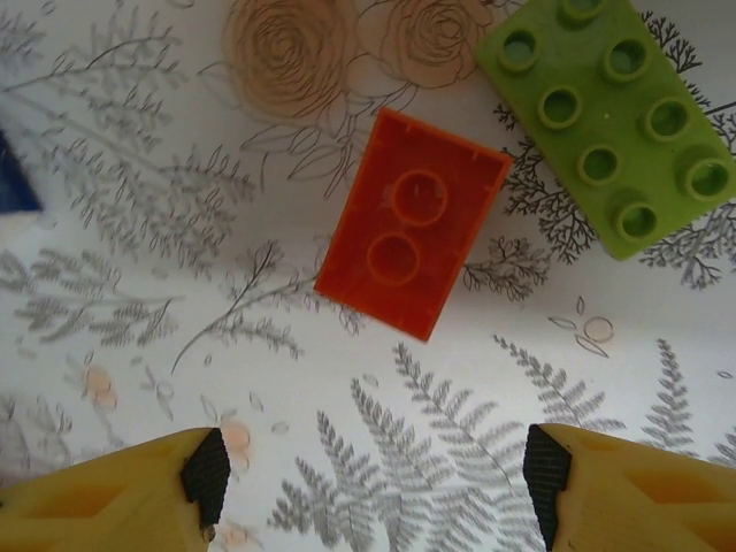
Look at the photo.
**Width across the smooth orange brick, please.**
~3.1 cm

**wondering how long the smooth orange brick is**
~4.6 cm

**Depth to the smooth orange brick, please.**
~10.7 cm

